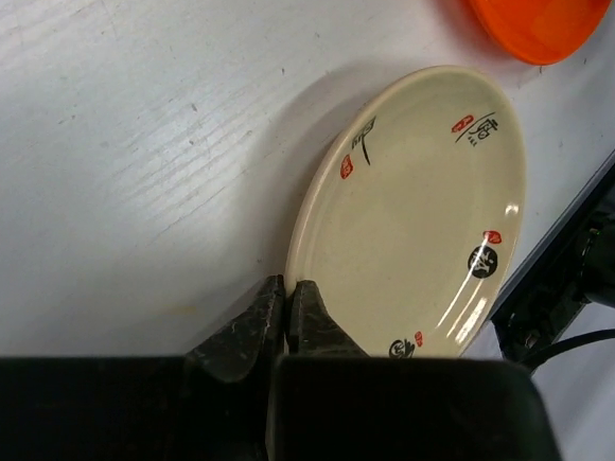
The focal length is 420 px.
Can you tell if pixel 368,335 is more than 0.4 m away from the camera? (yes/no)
No
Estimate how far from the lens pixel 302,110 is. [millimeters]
About 153 mm
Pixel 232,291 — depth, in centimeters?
About 15.3 cm
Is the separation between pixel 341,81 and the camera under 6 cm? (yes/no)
No
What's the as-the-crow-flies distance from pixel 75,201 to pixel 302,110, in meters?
About 0.081 m
